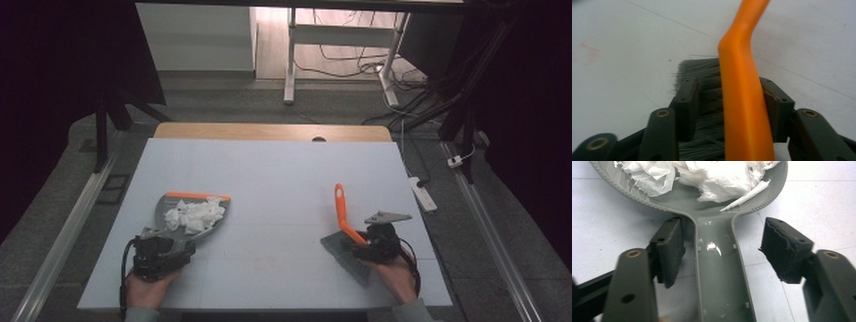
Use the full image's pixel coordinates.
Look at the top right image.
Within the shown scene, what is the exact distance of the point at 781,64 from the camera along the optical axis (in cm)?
13.3

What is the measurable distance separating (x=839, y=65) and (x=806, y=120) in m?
0.095

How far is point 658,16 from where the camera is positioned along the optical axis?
0.648ft

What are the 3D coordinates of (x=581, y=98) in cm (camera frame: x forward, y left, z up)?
(16.1, 14.8, -2.0)

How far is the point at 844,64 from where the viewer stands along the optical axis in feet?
0.401

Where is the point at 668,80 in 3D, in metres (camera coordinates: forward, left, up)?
(0.149, 0.047, -0.001)

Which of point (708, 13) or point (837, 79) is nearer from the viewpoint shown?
point (837, 79)

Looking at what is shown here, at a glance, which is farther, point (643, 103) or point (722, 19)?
point (722, 19)

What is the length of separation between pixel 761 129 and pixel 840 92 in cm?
8.8

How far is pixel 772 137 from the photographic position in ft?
0.243

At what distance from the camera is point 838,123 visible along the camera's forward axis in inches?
4.14

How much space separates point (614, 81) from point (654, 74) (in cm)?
4.9

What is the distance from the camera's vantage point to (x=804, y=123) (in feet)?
0.198

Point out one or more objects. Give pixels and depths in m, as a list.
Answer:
- brush handle (743, 93): 0.079 m

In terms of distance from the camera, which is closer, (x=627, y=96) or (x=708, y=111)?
(x=708, y=111)

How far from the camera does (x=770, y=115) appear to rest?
0.077 m

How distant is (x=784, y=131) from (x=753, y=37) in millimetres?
107

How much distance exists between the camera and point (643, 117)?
136 mm
